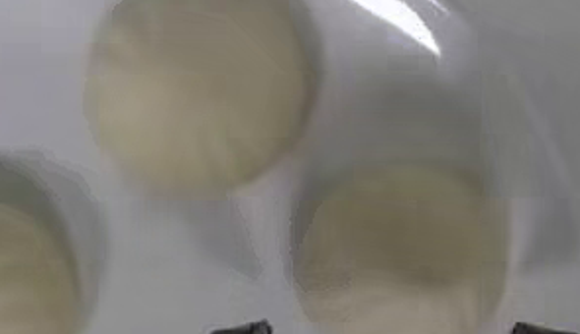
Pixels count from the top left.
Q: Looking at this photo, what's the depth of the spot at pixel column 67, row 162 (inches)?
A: Estimated at 10.2 inches.
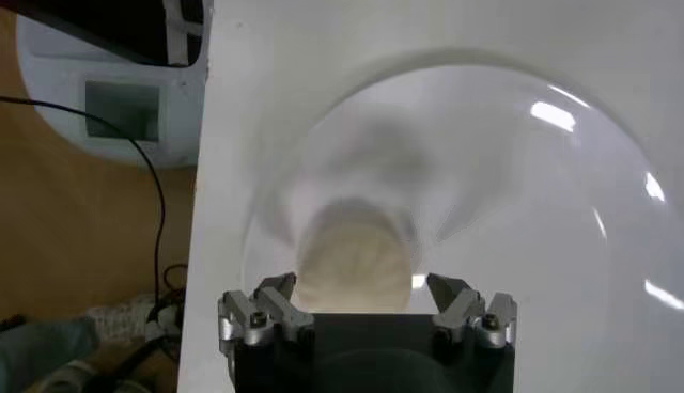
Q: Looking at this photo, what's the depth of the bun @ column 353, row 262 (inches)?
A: Estimated at 8.8 inches.
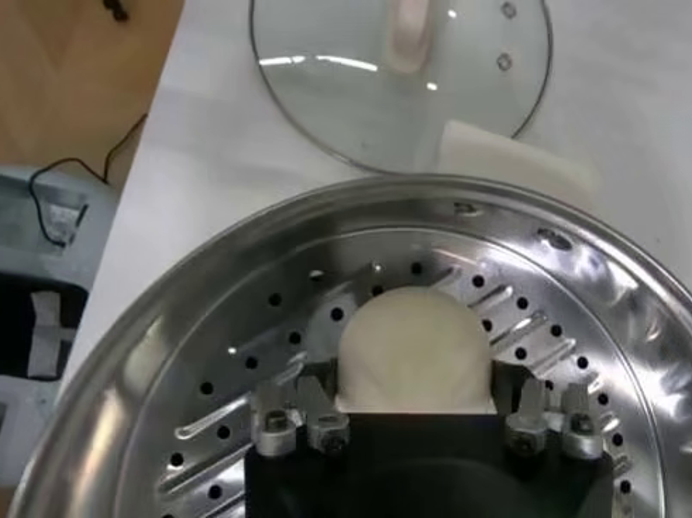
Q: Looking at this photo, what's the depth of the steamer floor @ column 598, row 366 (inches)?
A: Estimated at 9.4 inches.
